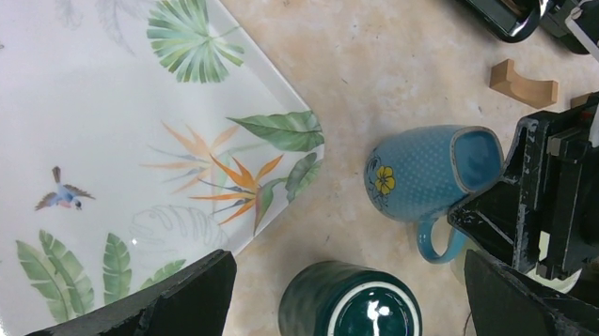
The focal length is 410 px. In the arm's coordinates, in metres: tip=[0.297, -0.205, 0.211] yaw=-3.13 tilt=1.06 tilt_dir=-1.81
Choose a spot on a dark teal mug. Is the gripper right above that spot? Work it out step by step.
Dark teal mug: pixel (348, 312)
Where the gripper would land: (250, 262)
Error right in the picture ≈ 0.050 m
Error up in the picture ≈ -0.033 m
Picture right, in the arm's axes = (cos(yaw), sin(yaw)) = (cos(-3.13), sin(-3.13)) = (-1.000, -0.012)
Picture up, in the arm's axes = (-sin(yaw), cos(yaw)) = (0.012, -1.000)
Move = error right · picture right + error up · picture up = 0.050 · (-1.000, -0.012) + (-0.033) · (0.012, -1.000) = (-0.050, 0.032) m
Target = tip + move = (0.297, -0.205) + (-0.050, 0.032) = (0.247, -0.173) m
Distance to move = √((-0.050)² + 0.032²) = 0.059 m
Lined up (within 0.02 m)? 0.059 ≥ 0.02, so no
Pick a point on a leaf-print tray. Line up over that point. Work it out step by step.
Leaf-print tray: pixel (134, 142)
Where the gripper would land: (250, 262)
Error right in the picture ≈ -0.088 m
Error up in the picture ≈ 0.086 m
Picture right, in the arm's axes = (cos(yaw), sin(yaw)) = (cos(-3.13), sin(-3.13)) = (-1.000, -0.012)
Picture up, in the arm's axes = (-sin(yaw), cos(yaw)) = (0.012, -1.000)
Move = error right · picture right + error up · picture up = -0.088 · (-1.000, -0.012) + 0.086 · (0.012, -1.000) = (0.089, -0.085) m
Target = tip + move = (0.297, -0.205) + (0.089, -0.085) = (0.386, -0.290) m
Distance to move = √(0.089² + (-0.085)²) = 0.123 m
Lined up to begin with (within 0.02 m)? 0.123 ≥ 0.02, so no
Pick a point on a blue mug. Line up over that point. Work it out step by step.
Blue mug: pixel (433, 165)
Where the gripper would land: (250, 262)
Error right in the picture ≈ 0.118 m
Error up in the picture ≈ 0.073 m
Picture right, in the arm's axes = (cos(yaw), sin(yaw)) = (cos(-3.13), sin(-3.13)) = (-1.000, -0.012)
Picture up, in the arm's axes = (-sin(yaw), cos(yaw)) = (0.012, -1.000)
Move = error right · picture right + error up · picture up = 0.118 · (-1.000, -0.012) + 0.073 · (0.012, -1.000) = (-0.117, -0.074) m
Target = tip + move = (0.297, -0.205) + (-0.117, -0.074) = (0.180, -0.279) m
Distance to move = √((-0.117)² + (-0.074)²) = 0.138 m
Lined up to begin with (within 0.02 m)? 0.138 ≥ 0.02, so no
